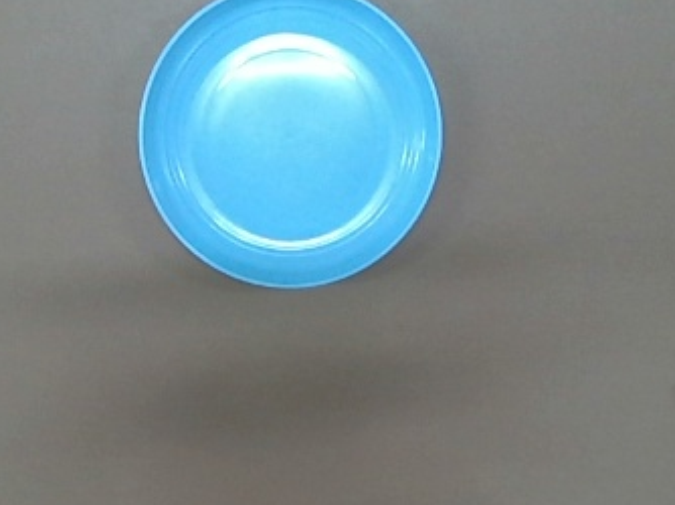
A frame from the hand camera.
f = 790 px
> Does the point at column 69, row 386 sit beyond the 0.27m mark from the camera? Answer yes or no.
yes
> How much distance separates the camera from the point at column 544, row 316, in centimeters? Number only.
57.5
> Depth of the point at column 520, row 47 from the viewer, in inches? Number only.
21.2
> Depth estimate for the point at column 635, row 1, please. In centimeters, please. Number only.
53.9
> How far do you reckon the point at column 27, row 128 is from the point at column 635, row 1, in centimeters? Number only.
41.4
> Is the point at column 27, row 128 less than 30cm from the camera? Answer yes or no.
no
